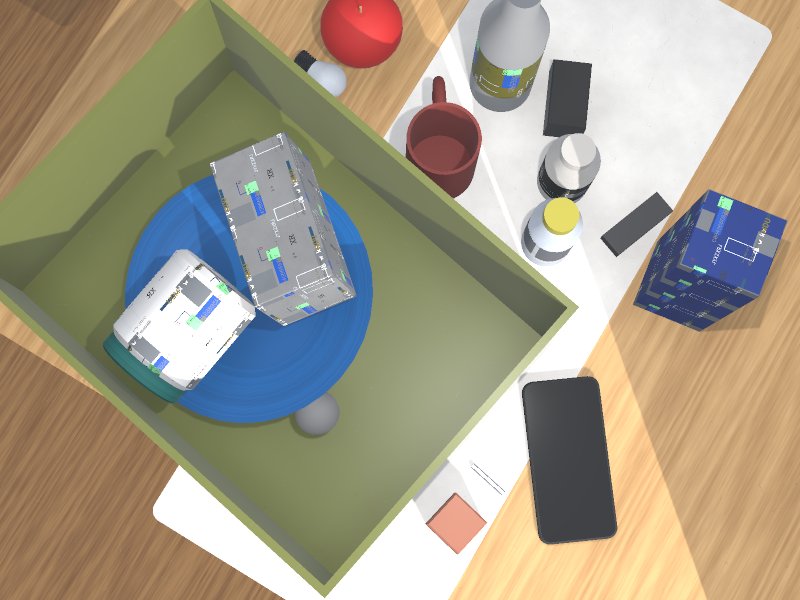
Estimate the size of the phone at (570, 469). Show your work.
Physical size ≈ 14.6 cm
Endpoints: (560, 379), (579, 541)
Size in the image = √((579 − 560)² + (541 − 379)²) = 163 px
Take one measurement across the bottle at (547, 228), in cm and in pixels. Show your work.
Physical size ≈ 4.4 cm
Endpoints: (530, 217), (572, 245)
Size in the image = √((572 − 530)² + (245 − 217)²) = 50 px
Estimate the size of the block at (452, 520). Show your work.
Physical size ≈ 3.9 cm
Endpoints: (439, 508), (472, 538)
Size in the image = √((472 − 439)² + (538 − 508)²) = 45 px
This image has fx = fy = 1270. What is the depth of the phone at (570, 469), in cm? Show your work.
Distance = focal length × physical size ÷ size in the image = 1270 × 14.6 ÷ 163 = 113.8 cm
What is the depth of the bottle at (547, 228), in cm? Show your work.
Distance = focal length × physical size ÷ size in the image = 1270 × 4.4 ÷ 50 = 111.8 cm
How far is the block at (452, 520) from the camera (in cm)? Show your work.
Distance = focal length × physical size ÷ size in the image = 1270 × 3.9 ÷ 45 = 110.1 cm
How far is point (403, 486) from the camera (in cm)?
114.1
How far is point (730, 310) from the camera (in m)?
1.054
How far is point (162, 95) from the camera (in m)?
1.106
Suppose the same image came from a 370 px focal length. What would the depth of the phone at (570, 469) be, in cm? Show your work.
Distance = focal length × physical size ÷ size in the image = 370 × 14.6 ÷ 163 = 33.1 cm
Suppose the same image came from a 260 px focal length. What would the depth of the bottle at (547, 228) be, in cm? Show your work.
Distance = focal length × physical size ÷ size in the image = 260 × 4.4 ÷ 50 = 22.9 cm
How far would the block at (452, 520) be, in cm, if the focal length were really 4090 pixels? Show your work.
Distance = focal length × physical size ÷ size in the image = 4090 × 3.9 ÷ 45 = 354.5 cm
